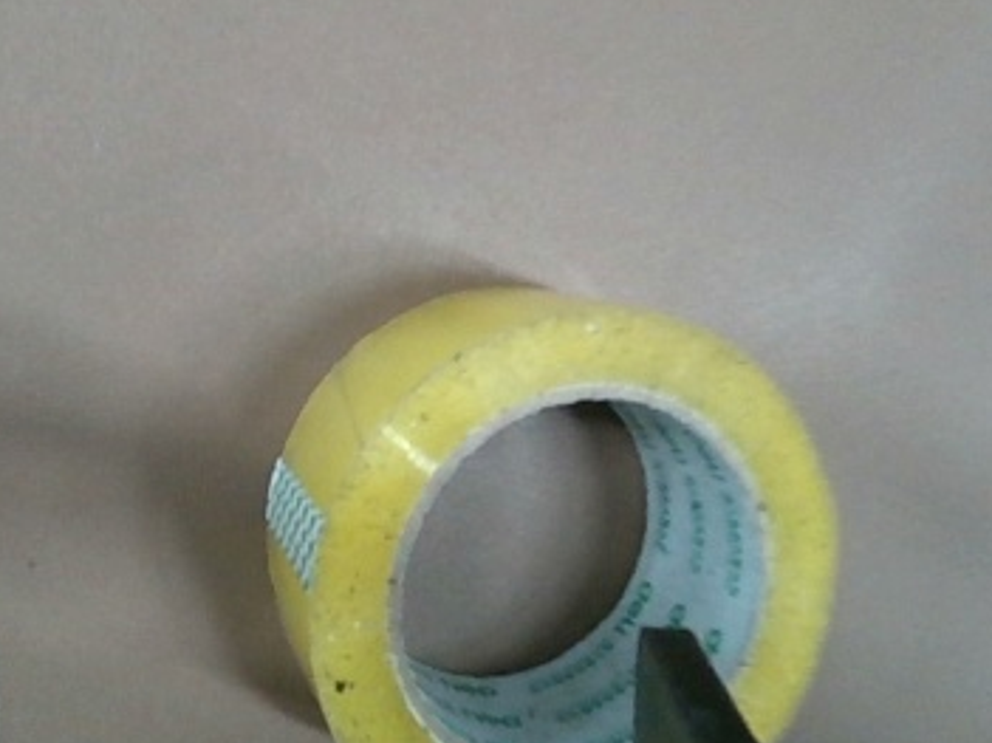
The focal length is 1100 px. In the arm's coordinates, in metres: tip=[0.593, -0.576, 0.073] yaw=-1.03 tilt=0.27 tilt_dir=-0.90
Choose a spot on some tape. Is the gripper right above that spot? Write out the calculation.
Tape: at (405, 515)
Going straight down, the gripper lands at: (244, 542)
Error right in the image ≈ 0.023 m
Error up in the image ≈ 0.017 m
Image right, in the arm's axes = (cos(yaw), sin(yaw)) = (cos(-1.03), sin(-1.03)) = (0.515, -0.857)
Image up, in the arm's axes = (-sin(yaw), cos(yaw)) = (0.857, 0.515)
Move = error right * image right + error up * image up = 0.023 * (0.515, -0.857) + 0.017 * (0.857, 0.515) = (0.026, -0.011) m
Goal = tip + move = (0.593, -0.576) + (0.026, -0.011) = (0.619, -0.587) m
Length of the move = sqrt(0.026^2 + (-0.011)^2) = 0.028 m
Lined up (within 0.02 m)? 0.028 >= 0.02, so no
